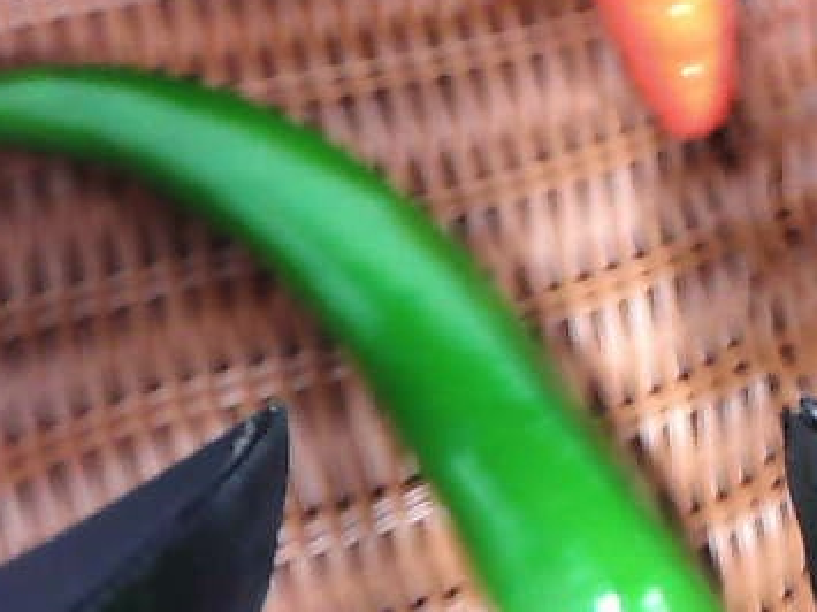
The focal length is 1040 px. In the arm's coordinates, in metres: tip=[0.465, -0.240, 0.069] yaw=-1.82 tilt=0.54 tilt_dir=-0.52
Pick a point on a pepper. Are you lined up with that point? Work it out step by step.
Pepper: pixel (459, 366)
Spot straight below the gripper: (529, 435)
Gap right in the image ≈ -0.010 m
Gap up in the image ≈ 0.010 m
Image right, in the arm's axes = (cos(yaw), sin(yaw)) = (cos(-1.82), sin(-1.82)) = (-0.247, -0.969)
Image up, in the arm's axes = (-sin(yaw), cos(yaw)) = (0.969, -0.247)
Move = gap right × image right + gap up × image up = -0.010 × (-0.247, -0.969) + 0.010 × (0.969, -0.247) = (0.012, 0.007) m
New position = tip + move = (0.465, -0.240) + (0.012, 0.007) = (0.477, -0.233) m
Length of the move = √(0.012² + 0.007²) = 0.014 m
Lined up (within 0.02 m)? 0.014 < 0.02, so yes
